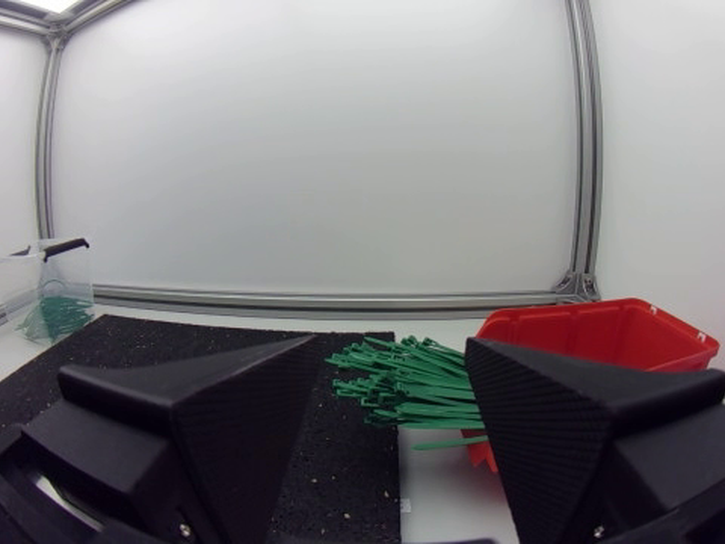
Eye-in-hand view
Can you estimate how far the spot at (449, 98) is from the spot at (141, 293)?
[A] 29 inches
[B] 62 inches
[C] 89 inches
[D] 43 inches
A
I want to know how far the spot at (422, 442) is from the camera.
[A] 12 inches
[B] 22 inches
A
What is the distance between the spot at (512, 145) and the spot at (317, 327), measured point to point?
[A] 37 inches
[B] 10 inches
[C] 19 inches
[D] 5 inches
C
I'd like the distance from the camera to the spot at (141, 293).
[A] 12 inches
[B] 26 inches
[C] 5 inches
B
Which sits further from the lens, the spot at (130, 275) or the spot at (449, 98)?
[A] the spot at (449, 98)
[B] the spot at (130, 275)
B
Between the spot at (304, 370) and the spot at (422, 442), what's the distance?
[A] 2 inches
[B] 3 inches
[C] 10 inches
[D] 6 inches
C
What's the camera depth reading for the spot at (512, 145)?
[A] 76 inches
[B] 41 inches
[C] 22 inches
C
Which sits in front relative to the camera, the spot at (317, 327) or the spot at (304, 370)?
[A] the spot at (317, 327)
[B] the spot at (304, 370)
B
